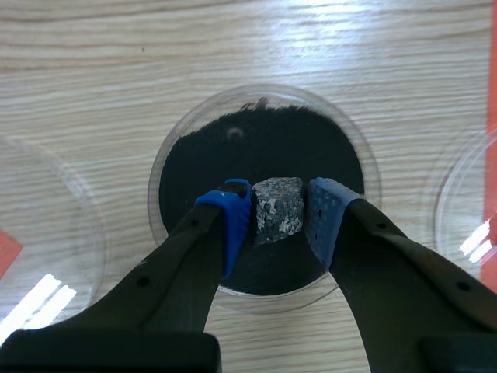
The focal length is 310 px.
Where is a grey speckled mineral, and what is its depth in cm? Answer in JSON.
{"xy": [277, 207], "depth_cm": 13.6}
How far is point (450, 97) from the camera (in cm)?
12.8
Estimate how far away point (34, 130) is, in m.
0.122
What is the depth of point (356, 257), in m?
0.107
